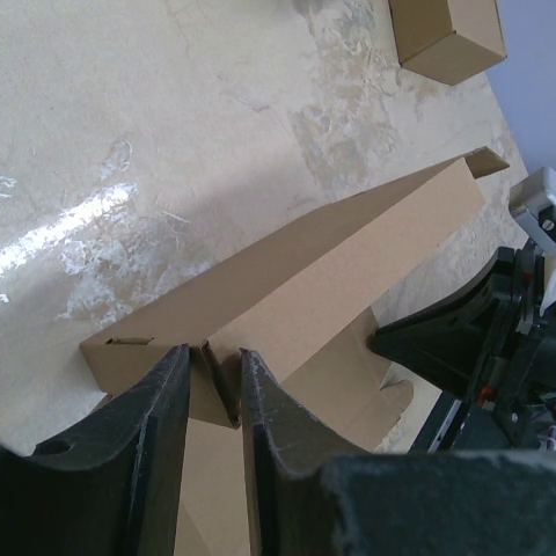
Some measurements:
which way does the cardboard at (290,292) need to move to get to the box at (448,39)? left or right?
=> right
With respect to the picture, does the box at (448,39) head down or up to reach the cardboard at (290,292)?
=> down
